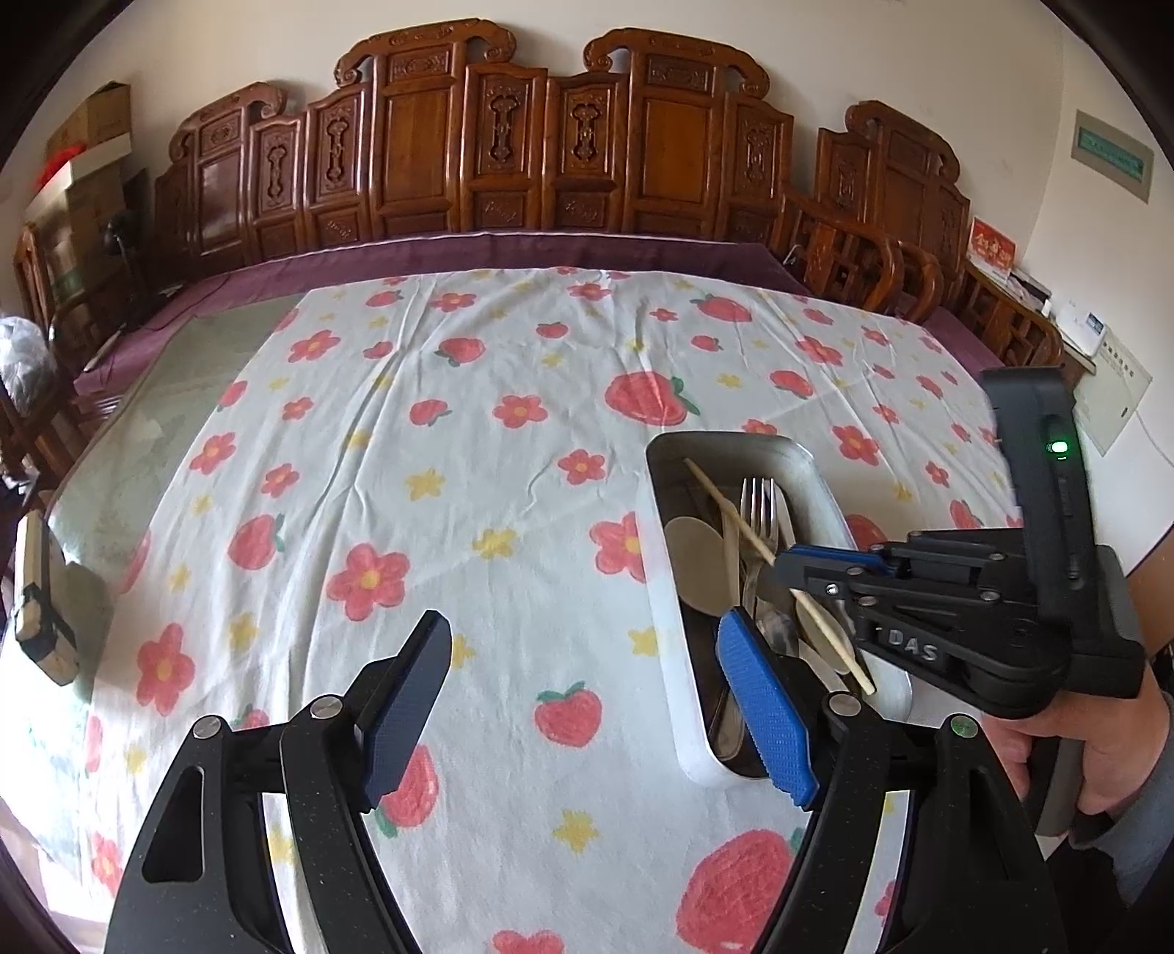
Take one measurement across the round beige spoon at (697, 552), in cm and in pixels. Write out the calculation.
Physical size ≈ 5.9 cm
Edges: (689, 516), (711, 615)
Size in pixels = √((711 − 689)² + (615 − 516)²) = 101 px
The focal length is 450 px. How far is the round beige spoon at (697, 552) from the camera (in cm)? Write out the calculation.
Distance from the camera = focal length × physical size ÷ size in pixels = 450 × 5.9 ÷ 101 = 26.3 cm
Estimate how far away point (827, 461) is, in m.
0.362
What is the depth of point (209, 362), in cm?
42.1
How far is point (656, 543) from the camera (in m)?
0.240
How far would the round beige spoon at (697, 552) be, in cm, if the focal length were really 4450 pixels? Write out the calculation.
Distance from the camera = focal length × physical size ÷ size in pixels = 4450 × 5.9 ÷ 101 = 260.0 cm
